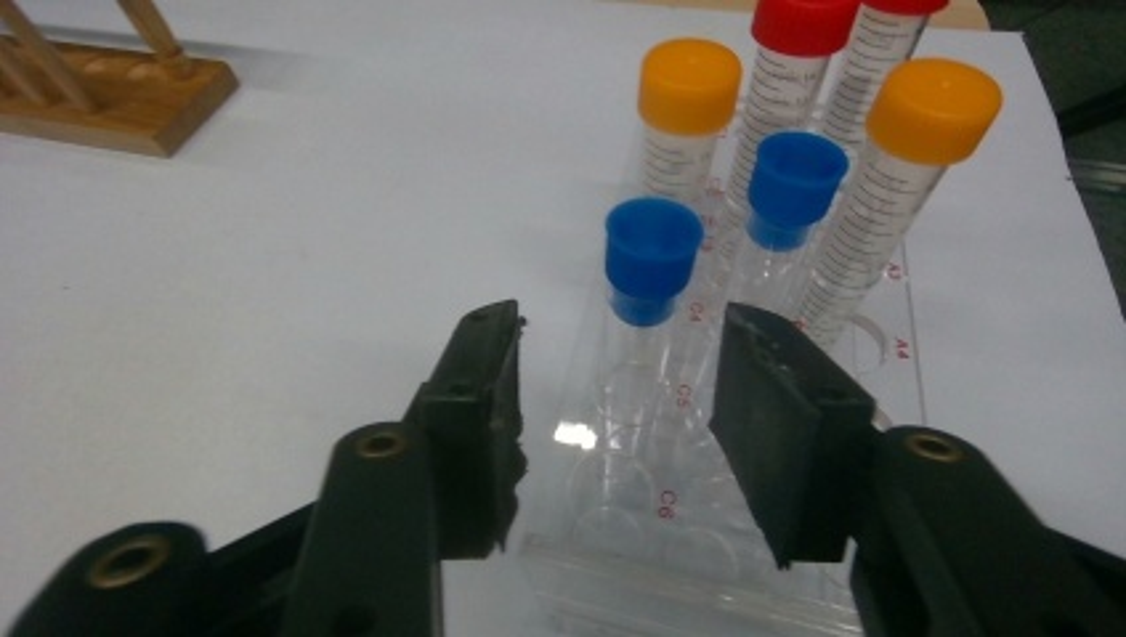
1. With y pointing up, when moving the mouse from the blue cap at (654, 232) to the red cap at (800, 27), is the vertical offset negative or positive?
positive
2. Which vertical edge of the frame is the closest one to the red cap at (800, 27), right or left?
right
